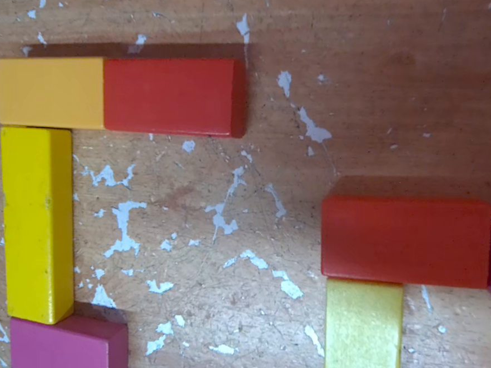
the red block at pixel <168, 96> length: 62 millimeters
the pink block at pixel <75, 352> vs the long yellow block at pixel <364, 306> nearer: The long yellow block
